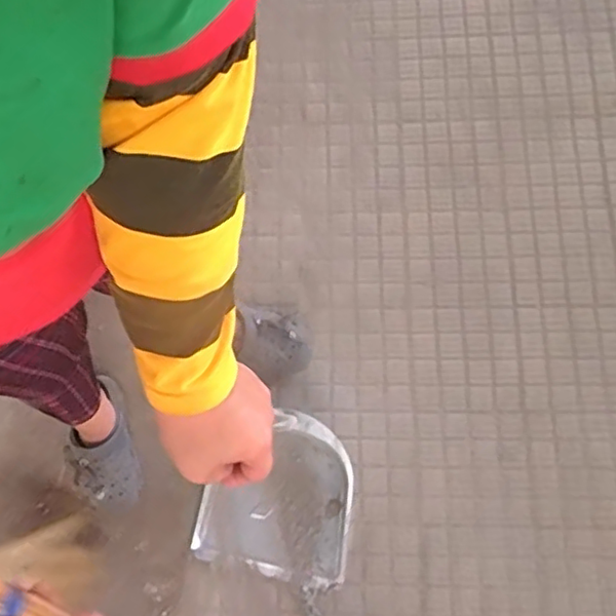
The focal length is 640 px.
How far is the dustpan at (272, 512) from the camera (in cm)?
117.2
